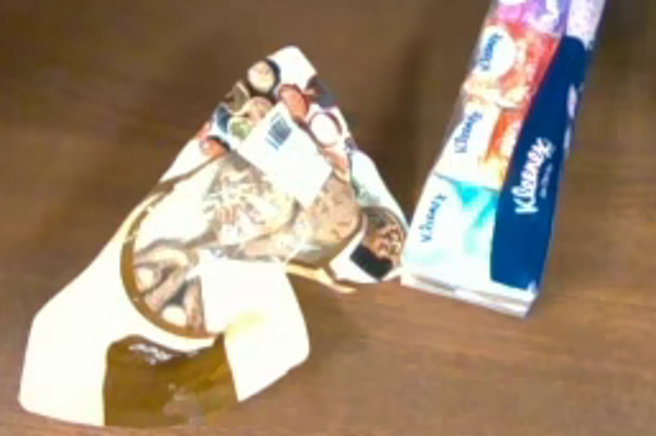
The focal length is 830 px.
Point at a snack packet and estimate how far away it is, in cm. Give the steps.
Pixel: (167, 335)
Endpoints: (103, 424), (350, 138)
Size in pixels = sqrt((350 - 103)**2 + (424 - 138)**2) = 378 px
Actual size ~ 19.1 cm
Distance = focal length * actual size / size in pixels = 830 * 19.1 / 378 = 41.9 cm
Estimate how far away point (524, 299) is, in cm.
43.4
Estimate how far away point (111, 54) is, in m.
0.557
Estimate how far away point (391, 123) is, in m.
0.532
